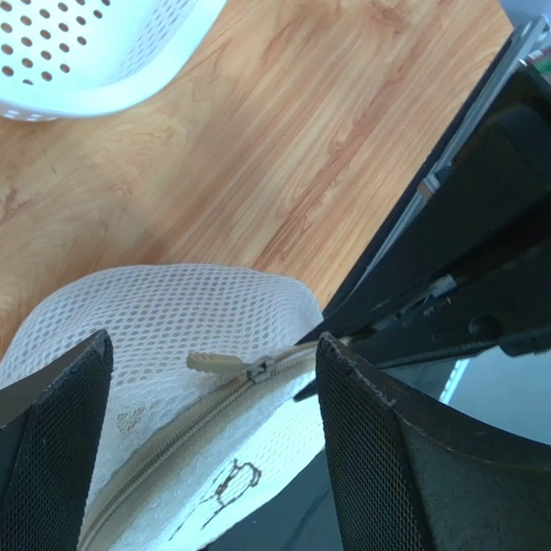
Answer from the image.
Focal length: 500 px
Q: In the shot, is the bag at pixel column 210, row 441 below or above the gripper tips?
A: below
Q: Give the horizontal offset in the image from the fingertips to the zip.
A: right: 1.4 cm
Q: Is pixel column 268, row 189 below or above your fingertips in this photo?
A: above
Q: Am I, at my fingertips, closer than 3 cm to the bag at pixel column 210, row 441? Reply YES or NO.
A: NO
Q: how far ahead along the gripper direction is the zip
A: 1.5 cm
